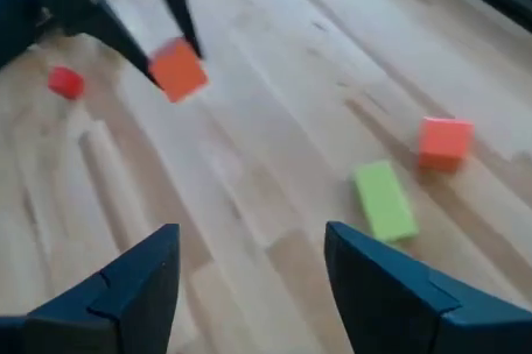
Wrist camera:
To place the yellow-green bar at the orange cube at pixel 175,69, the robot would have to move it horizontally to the left in the image.
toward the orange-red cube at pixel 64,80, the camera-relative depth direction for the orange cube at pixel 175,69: farther
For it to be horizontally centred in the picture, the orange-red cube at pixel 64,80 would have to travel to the right.
